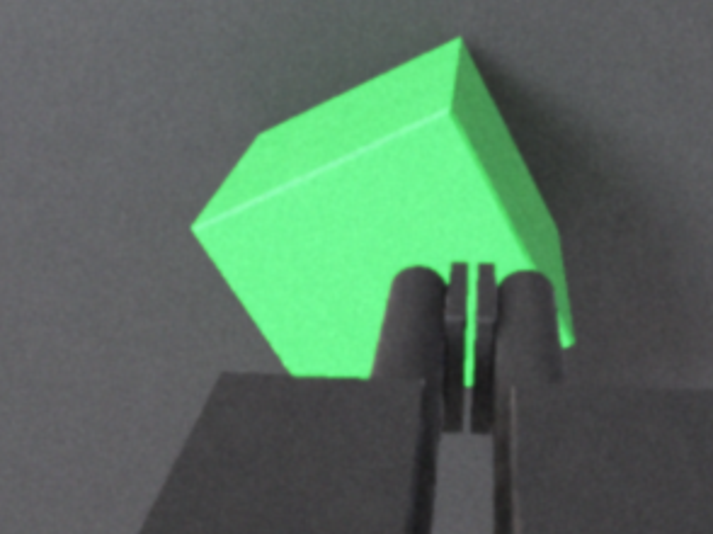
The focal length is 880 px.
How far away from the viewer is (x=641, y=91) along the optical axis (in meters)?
0.178

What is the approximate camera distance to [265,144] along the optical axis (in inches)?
7.19

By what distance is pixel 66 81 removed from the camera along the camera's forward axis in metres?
0.196

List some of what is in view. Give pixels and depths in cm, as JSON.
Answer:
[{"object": "block", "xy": [377, 212], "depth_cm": 14.6}]

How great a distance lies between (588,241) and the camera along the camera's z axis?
7.71 inches

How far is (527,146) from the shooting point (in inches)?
7.38
